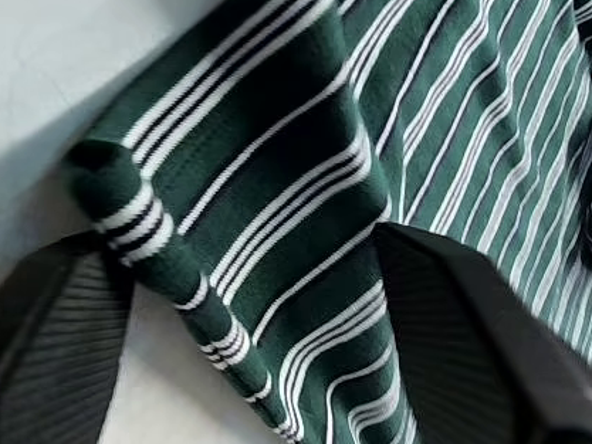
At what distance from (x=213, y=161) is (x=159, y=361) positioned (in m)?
0.049

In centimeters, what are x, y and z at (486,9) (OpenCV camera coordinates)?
(6.8, -7.6, 15.8)

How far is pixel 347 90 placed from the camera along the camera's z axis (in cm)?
9.7

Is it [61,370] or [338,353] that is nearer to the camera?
[61,370]

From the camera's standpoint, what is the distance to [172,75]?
0.276 ft

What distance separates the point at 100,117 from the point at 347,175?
0.185 feet

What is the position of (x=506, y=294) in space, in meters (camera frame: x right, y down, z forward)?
(0.031, 0.011, 0.067)

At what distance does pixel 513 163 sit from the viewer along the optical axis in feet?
0.658

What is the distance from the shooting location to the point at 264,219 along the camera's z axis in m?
0.103

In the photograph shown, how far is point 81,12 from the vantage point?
0.080 metres

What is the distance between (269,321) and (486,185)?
12.1 centimetres

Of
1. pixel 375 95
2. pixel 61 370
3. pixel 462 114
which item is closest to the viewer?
pixel 61 370

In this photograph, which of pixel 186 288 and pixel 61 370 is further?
pixel 186 288

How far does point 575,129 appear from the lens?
0.826 feet

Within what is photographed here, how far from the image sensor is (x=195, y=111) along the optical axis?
0.283 feet

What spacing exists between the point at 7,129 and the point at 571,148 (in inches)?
10.62

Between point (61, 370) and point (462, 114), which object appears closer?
point (61, 370)

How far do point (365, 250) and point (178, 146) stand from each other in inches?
2.18

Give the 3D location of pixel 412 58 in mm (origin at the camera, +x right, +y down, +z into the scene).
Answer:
(34, -48, 130)

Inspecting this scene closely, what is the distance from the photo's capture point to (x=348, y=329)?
0.125 metres

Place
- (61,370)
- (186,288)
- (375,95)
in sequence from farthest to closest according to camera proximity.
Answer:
(375,95), (186,288), (61,370)

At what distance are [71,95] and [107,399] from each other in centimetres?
5.8

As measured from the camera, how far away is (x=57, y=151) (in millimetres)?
80
